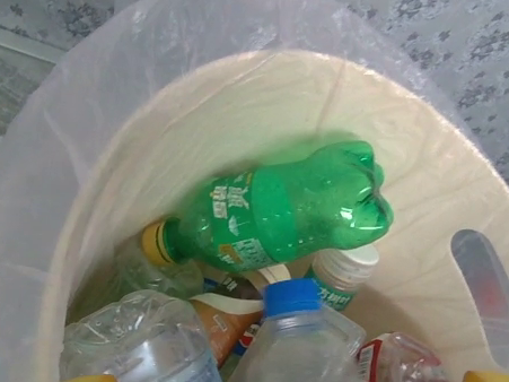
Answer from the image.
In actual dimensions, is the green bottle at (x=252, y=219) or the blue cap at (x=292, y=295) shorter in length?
the blue cap
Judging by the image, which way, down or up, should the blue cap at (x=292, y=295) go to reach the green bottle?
up
